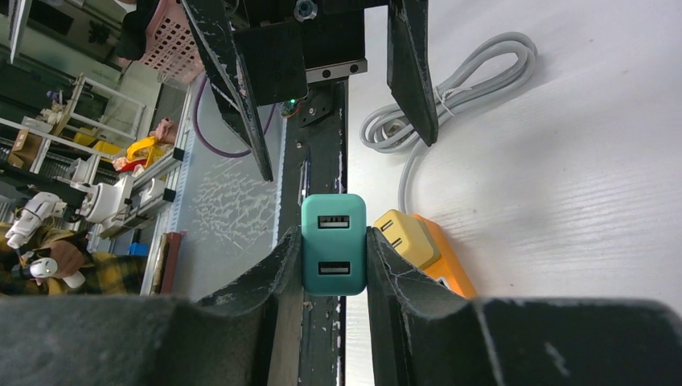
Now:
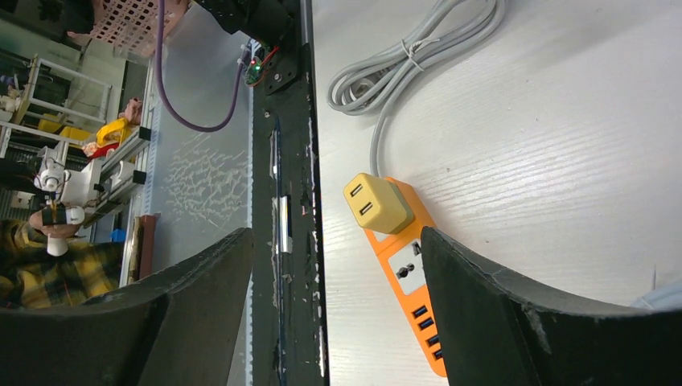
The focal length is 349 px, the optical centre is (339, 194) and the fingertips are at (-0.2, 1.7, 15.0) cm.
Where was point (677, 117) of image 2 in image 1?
out of view
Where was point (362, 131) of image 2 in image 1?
[391, 168]
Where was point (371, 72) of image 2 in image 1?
[404, 114]
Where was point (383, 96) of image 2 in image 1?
[414, 136]
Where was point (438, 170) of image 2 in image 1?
[465, 211]
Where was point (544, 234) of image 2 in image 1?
[569, 282]
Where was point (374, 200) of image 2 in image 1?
[403, 237]
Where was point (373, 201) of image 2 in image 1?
[403, 237]
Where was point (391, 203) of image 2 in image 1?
[419, 240]
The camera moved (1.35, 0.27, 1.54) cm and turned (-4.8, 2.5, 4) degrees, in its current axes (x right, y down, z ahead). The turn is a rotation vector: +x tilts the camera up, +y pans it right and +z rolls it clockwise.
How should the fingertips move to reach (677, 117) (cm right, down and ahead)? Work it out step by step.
Same point in image 1: out of view, so can't triangulate
Depth by eye ~ 21.0 cm
Right of the camera ~ 20.6 cm
Down from the camera ~ -4.7 cm
Offset = (right, down, depth) - fingertips = (20.6, -4.7, 21.0) - (-0.2, 1.7, 15.0) = (20.8, -6.4, 6.0) cm
Would the fingertips close on that exact spot? no
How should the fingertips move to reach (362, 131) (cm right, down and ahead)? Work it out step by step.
Same point in image 1: (391, 168)
Lens distortion: small
With the camera's turn undone = (391, 168) rotated by (4.8, -2.5, -4) degrees = (373, 136)
Shift in x = 373 - 362 = 11 px
Pixels from centre = 373 - 339 = 34 px
Depth = (focal length * move right - pixels from centre * move ahead) / shift = (349 * 1.35 - 34 * 1.54) / 11 = (471.15 - 52.36) / 11 = 418.79 / 11 = 38.1 cm
Right of the camera = (x - centre x) * depth / focal length = (362 - 339) * 38.1 / 349 = 2.5 cm
Down from the camera = (y - centre y) * depth / focal length = (131 - 194) * 38.1 / 349 = -6.9 cm
Offset = (right, down, depth) - fingertips = (2.5, -6.9, 38.1) - (-0.2, 1.7, 15.0) = (2.7, -8.6, 23.1) cm
Would the fingertips close on that exact spot? no
